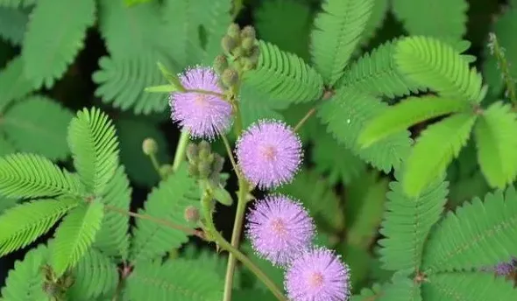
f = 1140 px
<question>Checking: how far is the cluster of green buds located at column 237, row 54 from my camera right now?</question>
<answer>12.2 inches</answer>
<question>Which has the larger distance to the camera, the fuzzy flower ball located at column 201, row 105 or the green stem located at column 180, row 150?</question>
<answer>The green stem</answer>
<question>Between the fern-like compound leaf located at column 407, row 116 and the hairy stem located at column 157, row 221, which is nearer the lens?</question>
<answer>The fern-like compound leaf</answer>
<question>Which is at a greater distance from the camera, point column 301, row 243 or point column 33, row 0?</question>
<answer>Point column 33, row 0</answer>
